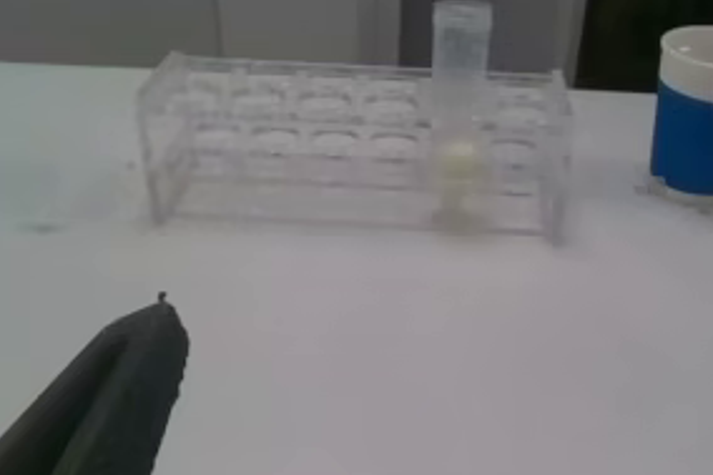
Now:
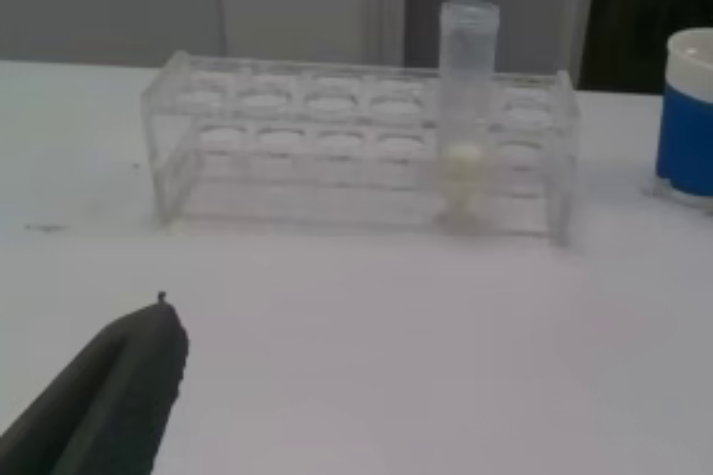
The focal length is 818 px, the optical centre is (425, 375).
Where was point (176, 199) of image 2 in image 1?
[170, 199]
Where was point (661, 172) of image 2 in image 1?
[655, 169]
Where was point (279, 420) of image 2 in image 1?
[274, 420]
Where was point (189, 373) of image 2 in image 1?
[189, 373]
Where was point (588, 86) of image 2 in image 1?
[582, 85]
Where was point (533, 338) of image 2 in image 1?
[527, 336]
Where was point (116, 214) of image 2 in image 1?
[111, 215]
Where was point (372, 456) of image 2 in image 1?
[367, 454]
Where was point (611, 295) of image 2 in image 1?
[605, 293]
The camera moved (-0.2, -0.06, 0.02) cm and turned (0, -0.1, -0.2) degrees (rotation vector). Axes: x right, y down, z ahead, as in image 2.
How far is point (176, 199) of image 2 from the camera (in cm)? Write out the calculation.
Match in image 1: (170, 199)
Lens distortion: small
Corrected for the turn = (170, 199) rotated by (0, 0.1, 0.2) degrees = (172, 198)
Parallax in x = 172 − 176 = -4 px, too small to triangulate
Depth by eye ≈ 47.4 cm
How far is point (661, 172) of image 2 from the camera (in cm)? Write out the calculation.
Match in image 1: (655, 169)
Lens distortion: small
Corrected for the turn = (655, 169) rotated by (0, 0.1, 0.2) degrees = (657, 170)
Parallax in x = 657 − 661 = -4 px, too small to triangulate
Depth by eye ≈ 52.3 cm
